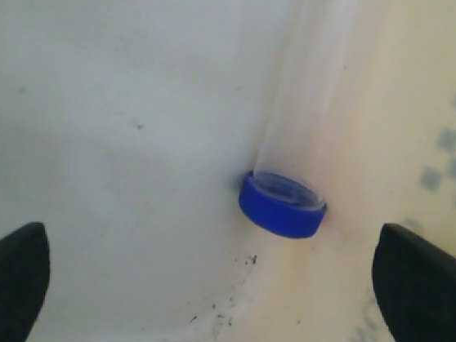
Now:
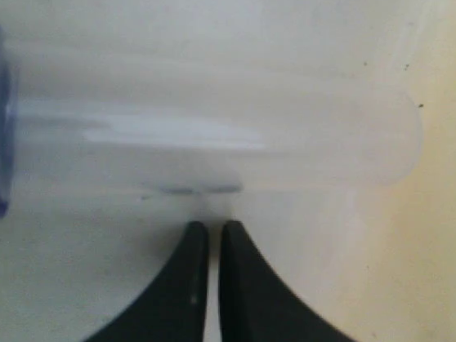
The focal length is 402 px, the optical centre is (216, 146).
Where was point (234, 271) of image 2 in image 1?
on the gripper
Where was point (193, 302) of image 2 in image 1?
on the gripper
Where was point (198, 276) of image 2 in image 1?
on the gripper
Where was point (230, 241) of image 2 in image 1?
on the gripper
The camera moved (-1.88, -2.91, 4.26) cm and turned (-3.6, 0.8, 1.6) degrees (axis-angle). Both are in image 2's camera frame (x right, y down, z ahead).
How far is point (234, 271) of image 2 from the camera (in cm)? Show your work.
In image 1: it moves with the camera, so can't triangulate
Depth: about 8.8 cm
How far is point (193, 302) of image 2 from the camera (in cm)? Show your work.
In image 1: it moves with the camera, so can't triangulate
Depth: about 7.6 cm
